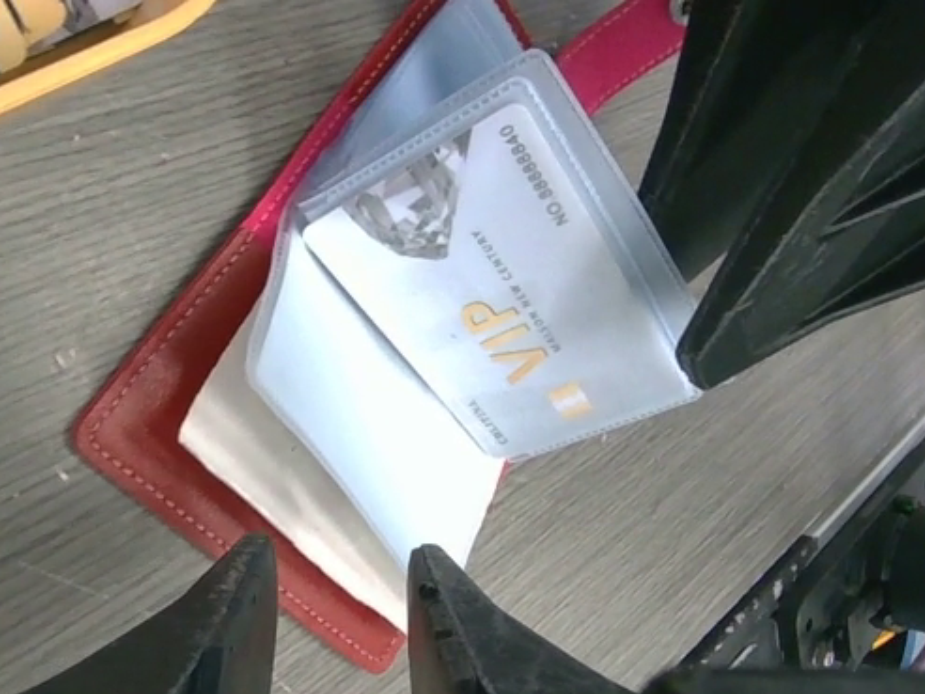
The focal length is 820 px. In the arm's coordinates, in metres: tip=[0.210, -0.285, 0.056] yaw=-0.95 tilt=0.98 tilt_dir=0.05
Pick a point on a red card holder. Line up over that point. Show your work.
Red card holder: pixel (126, 431)
Where the gripper would land: (233, 524)
Offset right in the image: about -0.024 m
Offset up in the image: about 0.022 m
Image right, in the arm's axes = (cos(yaw), sin(yaw)) = (cos(-0.95), sin(-0.95)) = (0.582, -0.813)
Image up, in the arm's axes = (-sin(yaw), cos(yaw)) = (0.813, 0.582)
Move = offset right * image right + offset up * image up = -0.024 * (0.582, -0.813) + 0.022 * (0.813, 0.582) = (0.004, 0.032) m
Goal = tip + move = (0.210, -0.285) + (0.004, 0.032) = (0.214, -0.253) m
Distance to move = sqrt(0.004^2 + 0.032^2) = 0.032 m
Lined up to begin with (within 0.02 m)? 0.032 >= 0.02, so no
